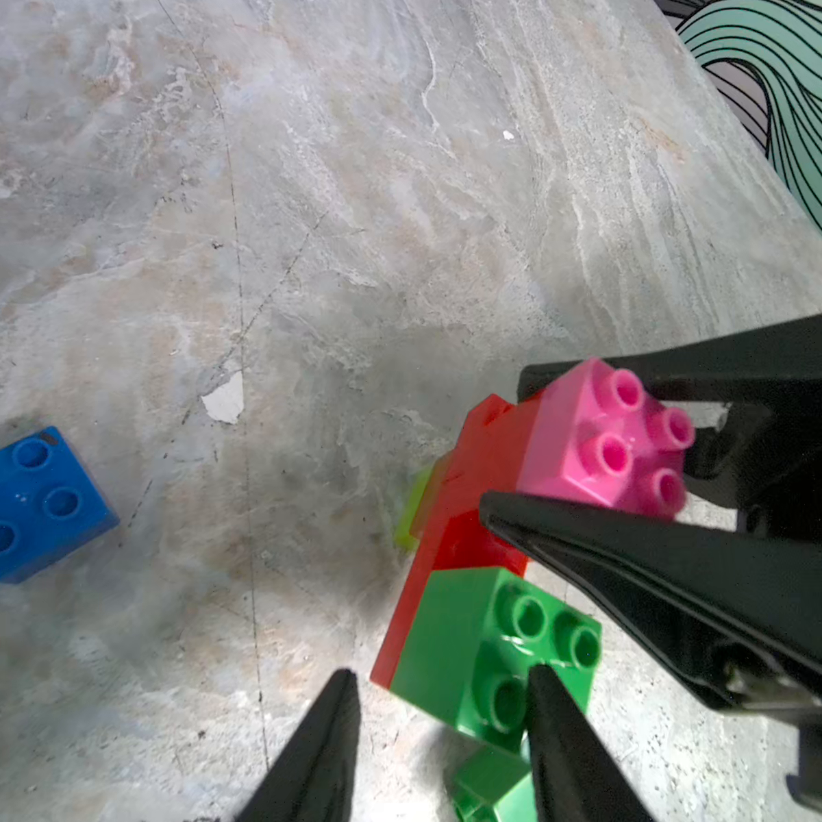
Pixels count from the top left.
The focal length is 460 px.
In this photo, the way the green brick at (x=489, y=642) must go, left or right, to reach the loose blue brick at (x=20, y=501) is left.
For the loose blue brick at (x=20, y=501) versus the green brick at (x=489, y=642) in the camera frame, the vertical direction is up.
